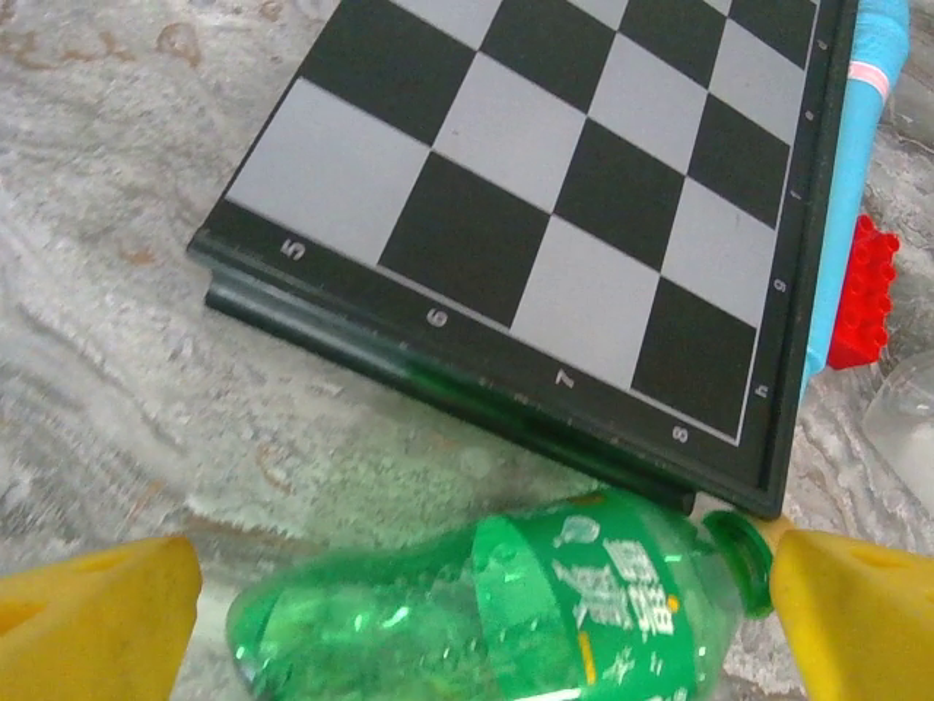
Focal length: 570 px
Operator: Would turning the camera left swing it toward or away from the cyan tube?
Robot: away from
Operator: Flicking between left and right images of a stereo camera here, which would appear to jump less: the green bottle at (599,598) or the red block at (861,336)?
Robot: the red block
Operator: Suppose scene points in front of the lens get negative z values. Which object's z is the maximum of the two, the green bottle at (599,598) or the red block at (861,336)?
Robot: the green bottle
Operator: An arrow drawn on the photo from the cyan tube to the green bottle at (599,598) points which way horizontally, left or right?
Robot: left
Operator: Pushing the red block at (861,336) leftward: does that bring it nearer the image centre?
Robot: yes
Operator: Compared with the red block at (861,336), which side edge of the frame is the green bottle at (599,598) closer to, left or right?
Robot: left
